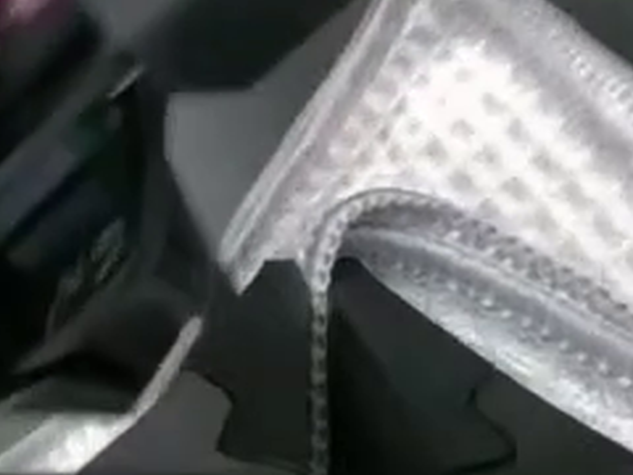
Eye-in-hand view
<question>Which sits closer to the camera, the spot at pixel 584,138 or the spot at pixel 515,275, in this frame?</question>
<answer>spot at pixel 515,275</answer>
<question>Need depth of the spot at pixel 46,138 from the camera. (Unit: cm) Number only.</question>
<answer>12.5</answer>
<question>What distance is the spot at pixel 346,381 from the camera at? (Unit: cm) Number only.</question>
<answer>8.7</answer>
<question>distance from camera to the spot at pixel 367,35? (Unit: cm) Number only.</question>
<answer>17.8</answer>
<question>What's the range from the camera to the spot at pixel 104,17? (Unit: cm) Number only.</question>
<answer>9.3</answer>
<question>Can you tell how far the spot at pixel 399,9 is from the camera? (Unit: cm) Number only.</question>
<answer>17.5</answer>
